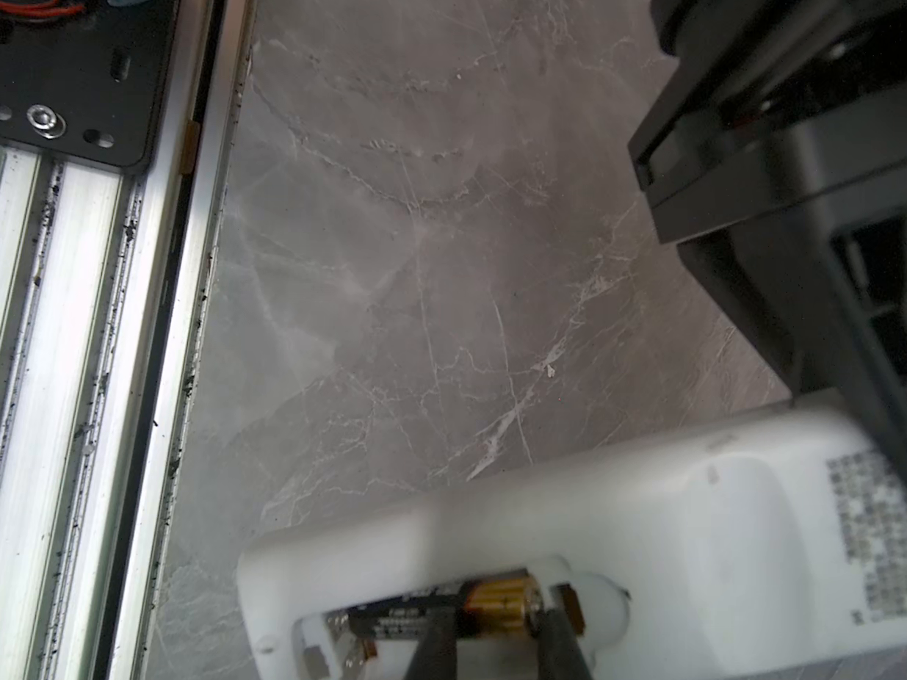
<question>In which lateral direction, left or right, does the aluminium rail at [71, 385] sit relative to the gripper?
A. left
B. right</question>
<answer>A</answer>
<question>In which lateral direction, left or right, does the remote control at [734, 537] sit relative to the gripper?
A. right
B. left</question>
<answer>A</answer>
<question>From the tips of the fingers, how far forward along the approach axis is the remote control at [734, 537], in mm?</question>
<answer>7 mm</answer>
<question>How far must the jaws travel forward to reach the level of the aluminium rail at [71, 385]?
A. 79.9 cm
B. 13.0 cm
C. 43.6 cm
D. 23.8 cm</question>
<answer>B</answer>
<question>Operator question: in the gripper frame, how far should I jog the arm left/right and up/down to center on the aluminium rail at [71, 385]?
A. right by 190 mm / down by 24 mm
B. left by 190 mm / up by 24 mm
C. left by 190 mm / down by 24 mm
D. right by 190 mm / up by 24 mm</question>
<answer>C</answer>
